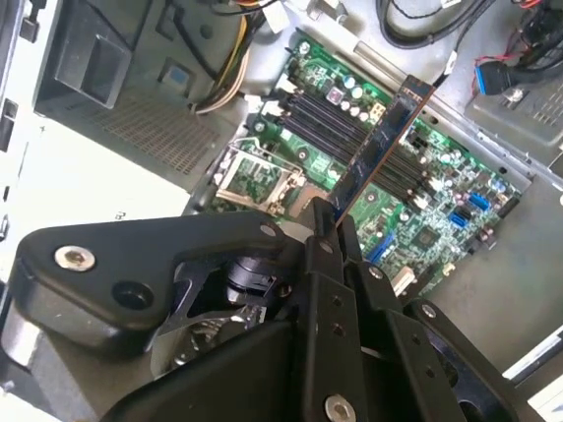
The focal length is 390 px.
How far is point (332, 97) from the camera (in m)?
0.312
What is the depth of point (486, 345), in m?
0.321
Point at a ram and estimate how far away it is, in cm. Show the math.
Location: (385, 139)
Endpoints: (334, 207), (422, 82)
Size in pixels = √((422 - 334)² + (207 - 82)²) = 153 px
Physical size ≈ 5.6 cm
Depth = focal length · physical size / size in pixels = 390 · 5.6 / 153 = 14.3 cm
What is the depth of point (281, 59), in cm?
31.4
